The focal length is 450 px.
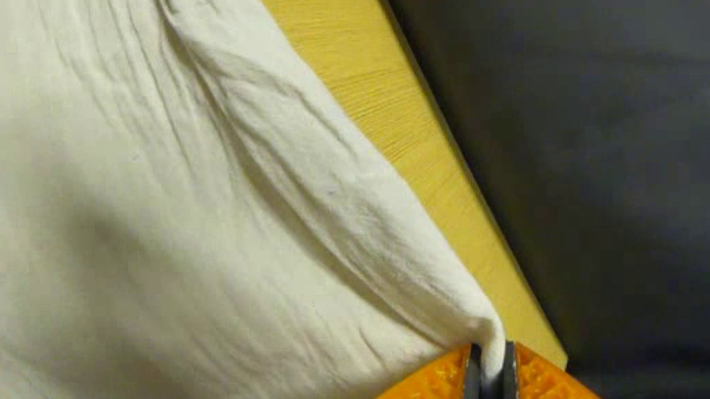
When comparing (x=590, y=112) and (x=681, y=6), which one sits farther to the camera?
(x=590, y=112)

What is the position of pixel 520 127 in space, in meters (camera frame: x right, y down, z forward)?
(0.168, -0.084, 0.422)

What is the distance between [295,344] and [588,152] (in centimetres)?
38.3

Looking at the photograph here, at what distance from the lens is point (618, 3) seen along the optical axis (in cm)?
31.1

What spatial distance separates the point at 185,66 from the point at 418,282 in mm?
91

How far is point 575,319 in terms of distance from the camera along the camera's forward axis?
1.599 feet

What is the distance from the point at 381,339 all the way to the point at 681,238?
0.409 m

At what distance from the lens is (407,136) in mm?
421

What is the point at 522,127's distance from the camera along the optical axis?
42.1cm

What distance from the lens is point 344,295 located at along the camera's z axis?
0.391 ft

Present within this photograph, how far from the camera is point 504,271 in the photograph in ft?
1.550

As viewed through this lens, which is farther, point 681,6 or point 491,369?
point 681,6

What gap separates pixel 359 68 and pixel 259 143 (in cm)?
31.0

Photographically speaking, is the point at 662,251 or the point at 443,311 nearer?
the point at 443,311

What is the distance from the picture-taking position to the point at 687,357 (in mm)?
416

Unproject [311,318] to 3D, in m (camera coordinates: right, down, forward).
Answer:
(-0.013, 0.035, 0.114)

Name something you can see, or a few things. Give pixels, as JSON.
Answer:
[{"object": "trousers", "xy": [79, 179]}]

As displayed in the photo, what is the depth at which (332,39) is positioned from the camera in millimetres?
375
